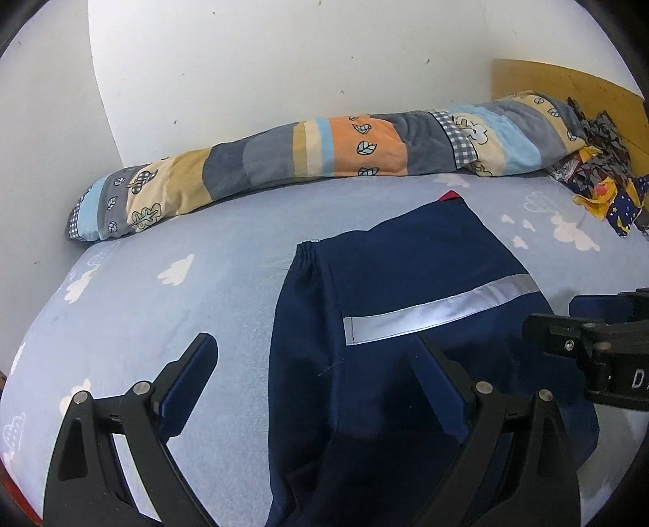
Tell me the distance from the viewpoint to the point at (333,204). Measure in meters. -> 0.467 m
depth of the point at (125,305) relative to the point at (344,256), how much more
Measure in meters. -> 0.101 m
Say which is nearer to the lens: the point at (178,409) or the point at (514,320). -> the point at (178,409)
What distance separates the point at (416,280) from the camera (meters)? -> 0.202 m
